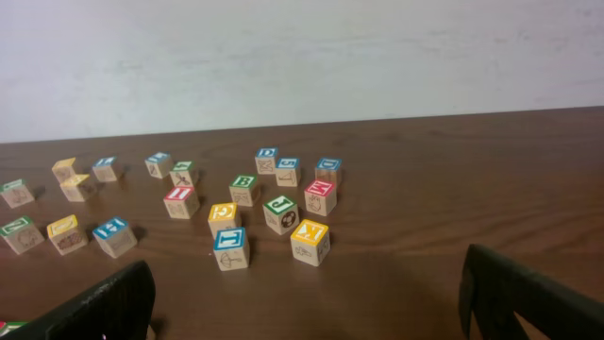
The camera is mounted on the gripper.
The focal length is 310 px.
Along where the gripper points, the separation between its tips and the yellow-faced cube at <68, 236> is 8.6 inches.
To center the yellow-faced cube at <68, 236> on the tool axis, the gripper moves 10.8 inches left and 5.9 inches down.
